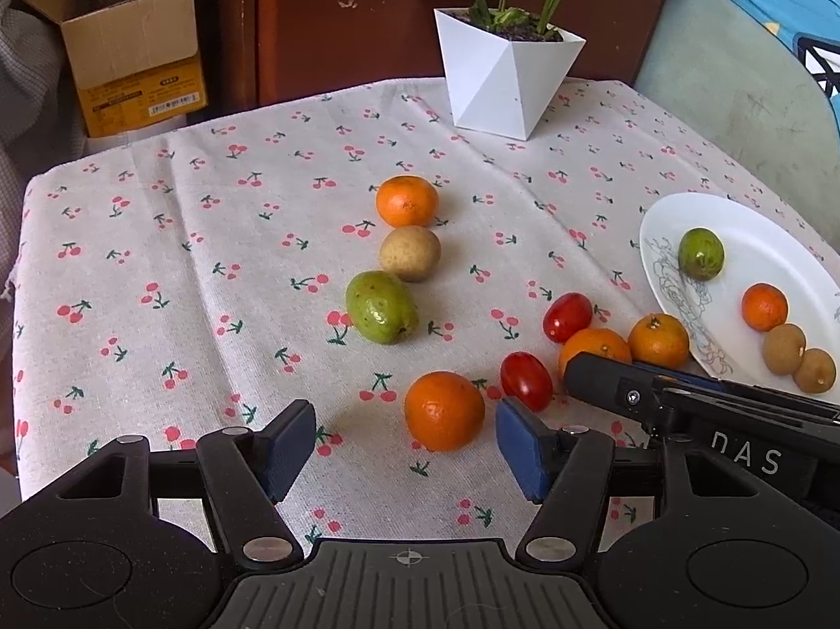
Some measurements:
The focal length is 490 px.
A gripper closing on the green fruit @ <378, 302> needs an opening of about 2.6 centimetres.
